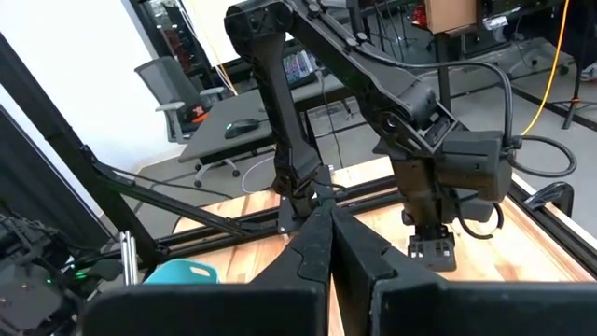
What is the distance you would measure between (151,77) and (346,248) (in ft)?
9.735

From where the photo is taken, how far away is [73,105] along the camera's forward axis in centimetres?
274.4

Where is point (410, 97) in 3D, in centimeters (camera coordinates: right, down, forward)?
(12.0, -7.9, 34.0)

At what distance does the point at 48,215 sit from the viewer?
85.26 inches

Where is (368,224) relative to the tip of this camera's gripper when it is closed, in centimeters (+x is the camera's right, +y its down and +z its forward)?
(11.5, 9.1, 47.5)

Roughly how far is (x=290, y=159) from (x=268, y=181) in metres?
2.037

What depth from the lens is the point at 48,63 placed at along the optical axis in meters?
2.588

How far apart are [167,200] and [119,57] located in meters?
3.137

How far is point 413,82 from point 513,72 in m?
3.234

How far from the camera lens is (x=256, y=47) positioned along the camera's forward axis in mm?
413

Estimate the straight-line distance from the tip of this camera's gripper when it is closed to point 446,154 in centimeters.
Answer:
26.8

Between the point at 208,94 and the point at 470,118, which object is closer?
the point at 470,118

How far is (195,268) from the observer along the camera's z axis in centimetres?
52.7

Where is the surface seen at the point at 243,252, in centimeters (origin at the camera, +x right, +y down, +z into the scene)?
(-12.5, 17.6, 62.6)

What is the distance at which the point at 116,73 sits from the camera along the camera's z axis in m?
3.013

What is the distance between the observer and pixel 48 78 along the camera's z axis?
8.508ft

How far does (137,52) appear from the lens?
316.8 cm

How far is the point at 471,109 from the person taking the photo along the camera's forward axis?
2.575m

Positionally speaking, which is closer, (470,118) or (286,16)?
(286,16)

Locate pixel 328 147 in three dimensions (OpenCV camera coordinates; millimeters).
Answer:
(214, -181, 2639)

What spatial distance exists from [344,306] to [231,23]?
40.8cm

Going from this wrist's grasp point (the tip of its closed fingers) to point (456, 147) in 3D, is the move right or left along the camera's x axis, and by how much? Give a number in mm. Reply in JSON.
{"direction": "right", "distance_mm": 154}

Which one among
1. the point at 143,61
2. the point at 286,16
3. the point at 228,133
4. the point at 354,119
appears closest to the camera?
the point at 286,16

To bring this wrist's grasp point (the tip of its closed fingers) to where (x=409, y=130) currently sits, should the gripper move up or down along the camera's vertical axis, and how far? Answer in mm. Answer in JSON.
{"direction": "up", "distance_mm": 60}

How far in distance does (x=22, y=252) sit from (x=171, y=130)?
2.151 meters

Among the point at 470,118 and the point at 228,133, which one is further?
the point at 470,118

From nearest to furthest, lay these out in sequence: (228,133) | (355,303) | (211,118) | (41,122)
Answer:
(355,303) < (41,122) < (228,133) < (211,118)
